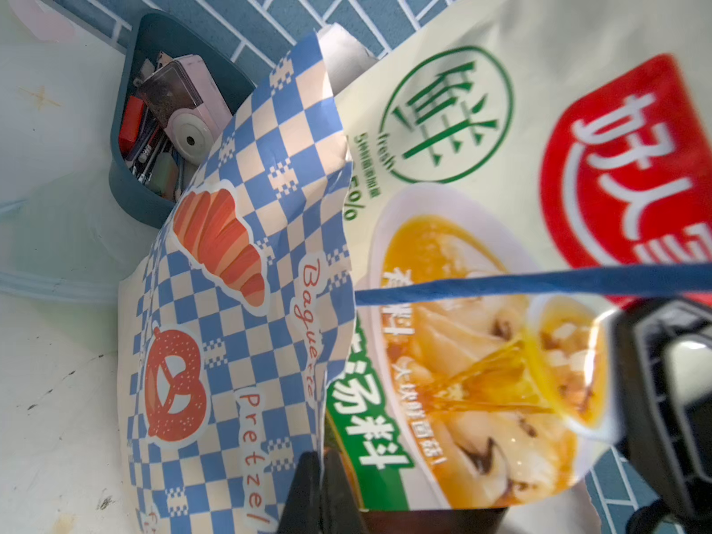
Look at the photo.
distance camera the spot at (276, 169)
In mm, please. It's roughly 116 millimetres from the lens.
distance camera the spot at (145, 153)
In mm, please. It's roughly 285 millimetres from the lens.
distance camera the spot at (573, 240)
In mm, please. It's roughly 86 millimetres from the lens.
